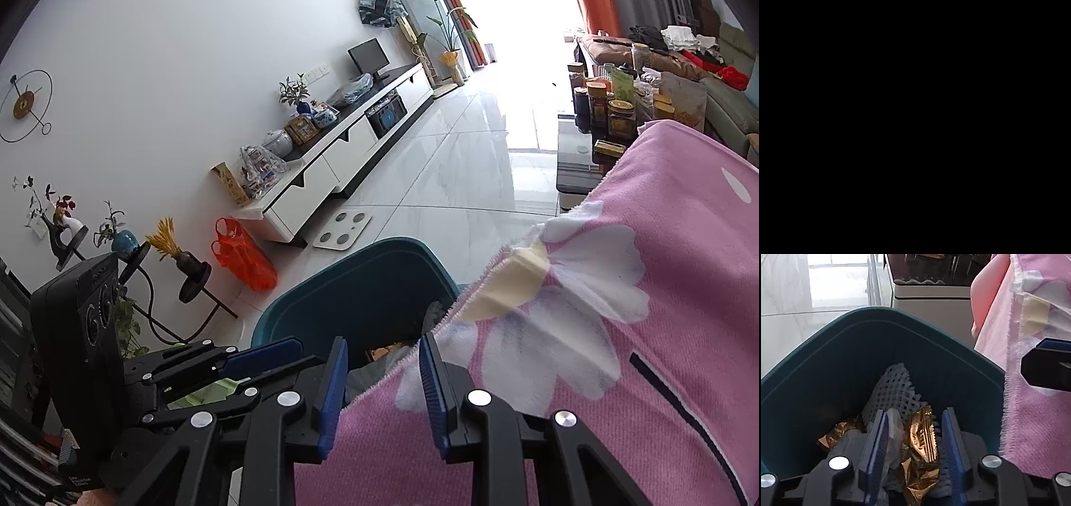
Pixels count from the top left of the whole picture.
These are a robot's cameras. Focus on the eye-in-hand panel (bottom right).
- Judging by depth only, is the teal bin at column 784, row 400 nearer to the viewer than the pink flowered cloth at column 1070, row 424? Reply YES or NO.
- NO
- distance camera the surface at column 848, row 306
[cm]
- It's 121.6cm away.
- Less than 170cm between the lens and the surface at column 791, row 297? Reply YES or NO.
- YES
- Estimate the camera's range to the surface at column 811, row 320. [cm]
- Roughly 111.6cm.
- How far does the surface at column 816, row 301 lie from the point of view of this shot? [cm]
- Approximately 120.2cm.
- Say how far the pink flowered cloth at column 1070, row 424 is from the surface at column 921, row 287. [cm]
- About 68.8cm.
